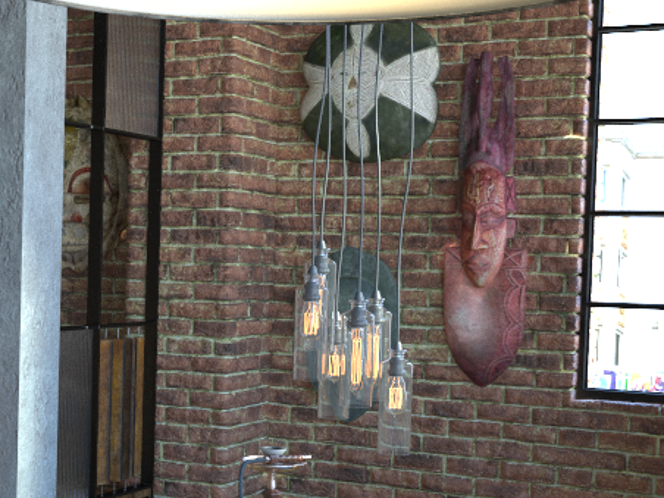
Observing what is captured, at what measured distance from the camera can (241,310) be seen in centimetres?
465

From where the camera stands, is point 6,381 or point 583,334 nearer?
point 6,381

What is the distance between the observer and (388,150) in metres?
4.65

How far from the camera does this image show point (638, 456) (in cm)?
438

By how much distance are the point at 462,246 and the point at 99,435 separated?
140cm

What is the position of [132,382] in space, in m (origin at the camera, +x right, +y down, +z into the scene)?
(-0.70, 0.47, 4.50)

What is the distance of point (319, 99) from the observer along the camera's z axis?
15.4 ft

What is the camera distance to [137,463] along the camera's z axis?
4.58 meters

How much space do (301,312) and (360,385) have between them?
0.71ft

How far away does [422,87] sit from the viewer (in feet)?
15.1

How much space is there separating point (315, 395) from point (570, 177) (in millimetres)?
1208

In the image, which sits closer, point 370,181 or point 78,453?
point 78,453

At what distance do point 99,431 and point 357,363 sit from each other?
1635 mm

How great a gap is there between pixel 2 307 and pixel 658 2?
2.43 meters

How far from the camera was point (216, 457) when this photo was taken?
4.56 meters

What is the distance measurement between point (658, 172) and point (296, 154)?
1.28 meters

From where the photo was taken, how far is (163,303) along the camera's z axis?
4.65m

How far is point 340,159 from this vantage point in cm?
480

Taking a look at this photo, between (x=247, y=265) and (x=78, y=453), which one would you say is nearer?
(x=78, y=453)

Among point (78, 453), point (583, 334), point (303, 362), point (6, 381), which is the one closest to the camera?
point (303, 362)

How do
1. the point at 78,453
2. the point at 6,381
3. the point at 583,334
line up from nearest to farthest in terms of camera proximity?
the point at 6,381
the point at 78,453
the point at 583,334

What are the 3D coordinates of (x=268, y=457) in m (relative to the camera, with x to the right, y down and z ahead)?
(-0.15, 0.49, 3.01)

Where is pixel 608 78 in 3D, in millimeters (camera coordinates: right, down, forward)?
(927, -574, 4575)
